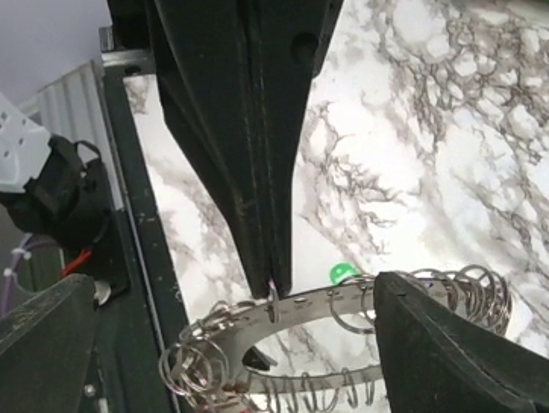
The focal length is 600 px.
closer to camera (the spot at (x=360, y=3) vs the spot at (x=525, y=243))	the spot at (x=525, y=243)
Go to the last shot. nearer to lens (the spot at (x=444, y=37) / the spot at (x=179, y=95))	the spot at (x=179, y=95)
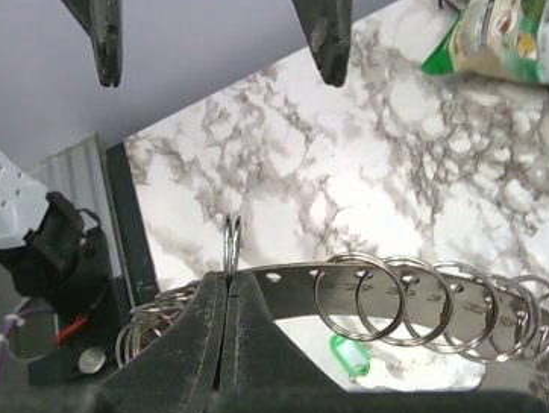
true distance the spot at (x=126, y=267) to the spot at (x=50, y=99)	29.1 cm
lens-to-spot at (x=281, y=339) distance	9.9 cm
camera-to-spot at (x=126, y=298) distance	66.0 cm
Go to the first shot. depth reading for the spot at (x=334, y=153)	61.9 cm
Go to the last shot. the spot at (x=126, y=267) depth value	68.8 cm
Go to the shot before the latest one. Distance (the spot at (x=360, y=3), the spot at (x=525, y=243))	36.5 cm
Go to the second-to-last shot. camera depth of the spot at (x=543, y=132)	54.9 cm
